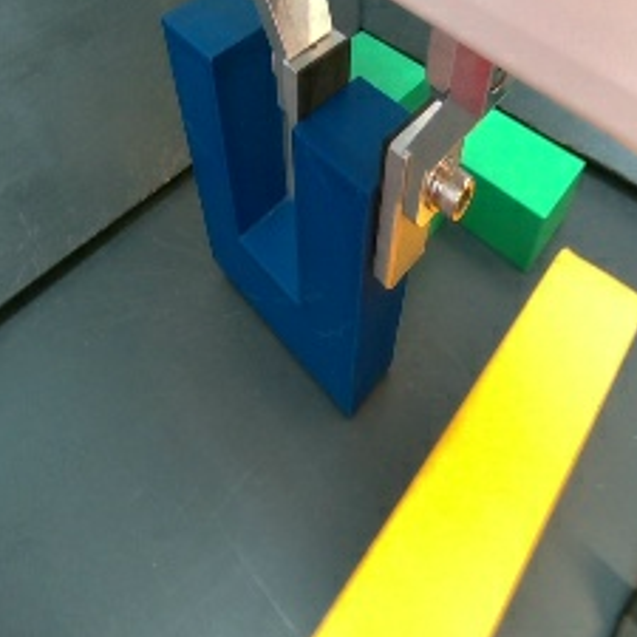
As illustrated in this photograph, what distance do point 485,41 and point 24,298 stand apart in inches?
10.10

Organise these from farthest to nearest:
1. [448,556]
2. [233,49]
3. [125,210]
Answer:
[125,210] > [233,49] > [448,556]

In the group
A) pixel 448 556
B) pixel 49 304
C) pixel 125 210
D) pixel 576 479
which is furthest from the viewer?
pixel 125 210

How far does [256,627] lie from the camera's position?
0.164 m

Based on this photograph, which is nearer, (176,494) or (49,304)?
(176,494)

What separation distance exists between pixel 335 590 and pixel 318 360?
7.1 cm

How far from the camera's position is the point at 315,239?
15.5 cm

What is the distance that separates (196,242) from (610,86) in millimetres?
228

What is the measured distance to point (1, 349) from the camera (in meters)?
0.227

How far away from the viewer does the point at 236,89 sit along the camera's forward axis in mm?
167

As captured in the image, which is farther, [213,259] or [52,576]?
[213,259]

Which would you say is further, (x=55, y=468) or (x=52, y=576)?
(x=55, y=468)

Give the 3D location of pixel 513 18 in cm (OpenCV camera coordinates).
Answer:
(2.9, -3.3, 6.4)

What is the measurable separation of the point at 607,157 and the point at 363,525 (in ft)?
0.735

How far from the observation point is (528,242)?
225 millimetres

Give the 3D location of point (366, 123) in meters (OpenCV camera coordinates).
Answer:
(0.015, -0.045, 0.136)

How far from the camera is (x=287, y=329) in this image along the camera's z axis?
208 mm

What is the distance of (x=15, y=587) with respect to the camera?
6.83 inches

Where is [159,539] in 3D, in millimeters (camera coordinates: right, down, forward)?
(-64, 67, 180)

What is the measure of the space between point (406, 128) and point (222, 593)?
141mm

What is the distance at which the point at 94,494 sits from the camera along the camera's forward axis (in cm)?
19.0

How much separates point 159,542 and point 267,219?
11.5cm

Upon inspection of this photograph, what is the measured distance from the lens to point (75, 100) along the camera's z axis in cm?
24.5
